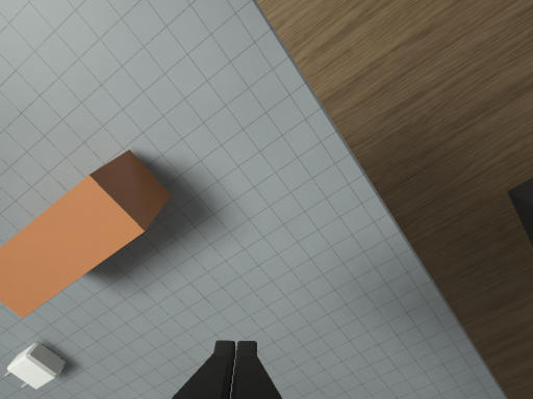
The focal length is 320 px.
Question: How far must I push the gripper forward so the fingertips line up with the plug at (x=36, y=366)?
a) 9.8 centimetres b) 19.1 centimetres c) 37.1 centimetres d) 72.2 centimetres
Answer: a

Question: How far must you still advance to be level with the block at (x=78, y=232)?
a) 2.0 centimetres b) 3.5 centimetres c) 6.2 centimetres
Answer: c

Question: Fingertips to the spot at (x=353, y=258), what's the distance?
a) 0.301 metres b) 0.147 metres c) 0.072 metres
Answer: b

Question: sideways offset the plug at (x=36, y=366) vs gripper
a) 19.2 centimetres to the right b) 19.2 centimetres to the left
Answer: b

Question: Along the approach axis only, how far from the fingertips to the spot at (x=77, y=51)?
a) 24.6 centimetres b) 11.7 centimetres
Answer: b

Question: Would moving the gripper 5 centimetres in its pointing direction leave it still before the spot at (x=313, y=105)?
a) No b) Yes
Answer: b

